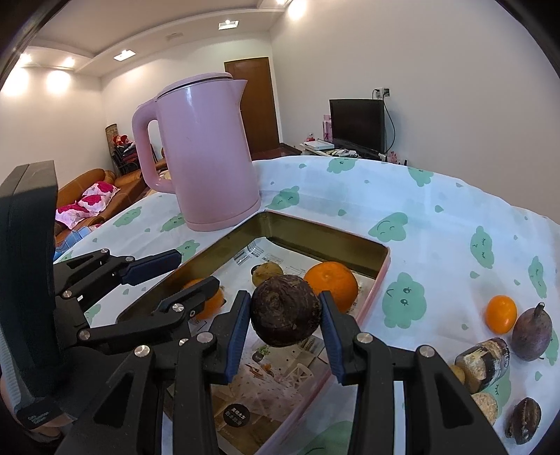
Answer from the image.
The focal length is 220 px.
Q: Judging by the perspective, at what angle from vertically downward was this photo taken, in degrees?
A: 58°
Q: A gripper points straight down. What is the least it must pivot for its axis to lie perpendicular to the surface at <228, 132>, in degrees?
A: 88°
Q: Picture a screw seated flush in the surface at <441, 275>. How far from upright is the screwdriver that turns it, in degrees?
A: 0°
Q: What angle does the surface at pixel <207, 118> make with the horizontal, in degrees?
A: 88°
